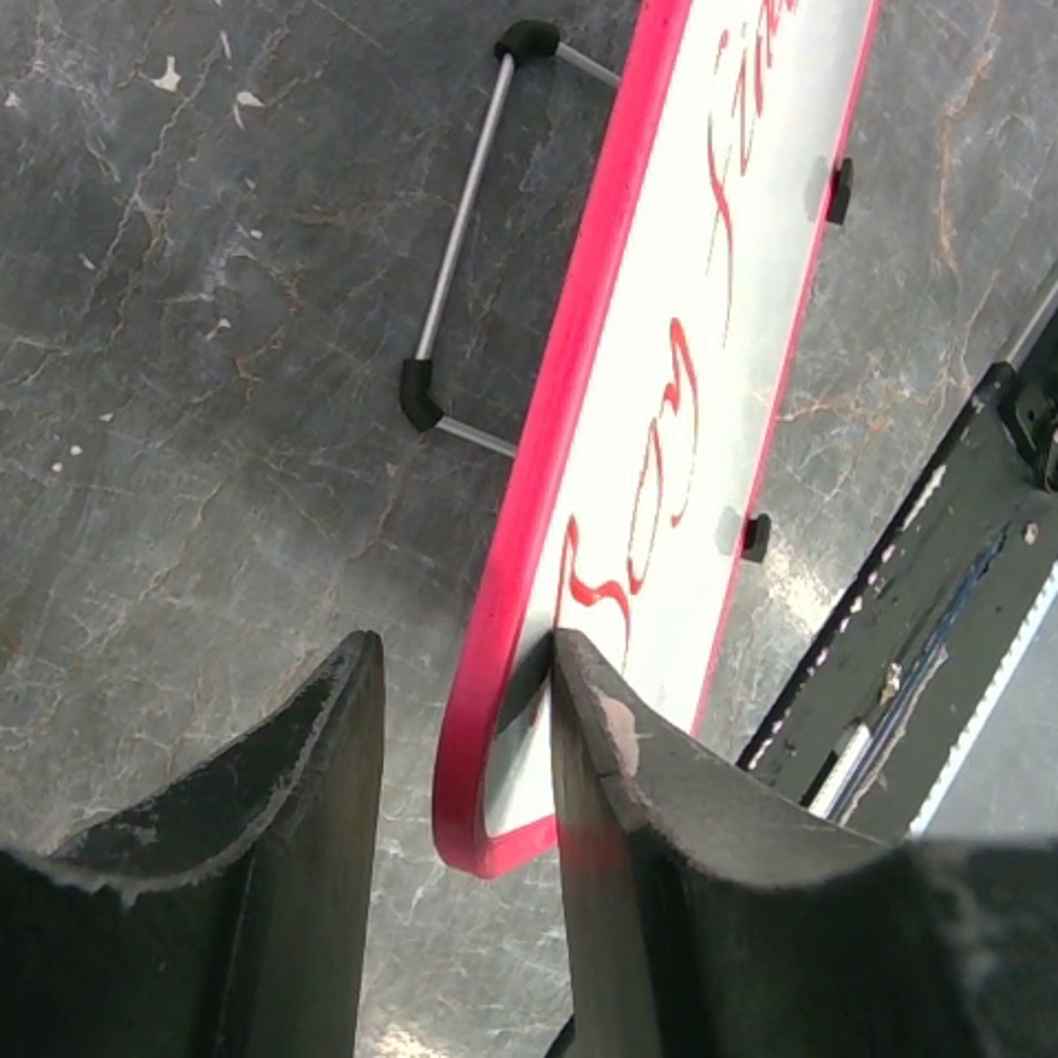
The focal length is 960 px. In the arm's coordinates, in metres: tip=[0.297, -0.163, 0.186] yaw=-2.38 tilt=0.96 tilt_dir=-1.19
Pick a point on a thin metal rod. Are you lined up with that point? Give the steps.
Thin metal rod: at (503, 87)
Spot straight below the gripper: (463, 651)
Error right in the picture ≈ 0.107 m
Error up in the picture ≈ 0.177 m
Picture right, in the arm's axes = (cos(yaw), sin(yaw)) = (cos(-2.38), sin(-2.38)) = (-0.724, -0.690)
Picture up, in the arm's axes = (-sin(yaw), cos(yaw)) = (0.690, -0.724)
Move = error right · picture right + error up · picture up = 0.107 · (-0.724, -0.690) + 0.177 · (0.690, -0.724) = (0.045, -0.202) m
Target = tip + move = (0.297, -0.163) + (0.045, -0.202) = (0.342, -0.365) m
Distance to move = √(0.045² + (-0.202)²) = 0.207 m
Lined up (within 0.02 m)? 0.207 ≥ 0.02, so no
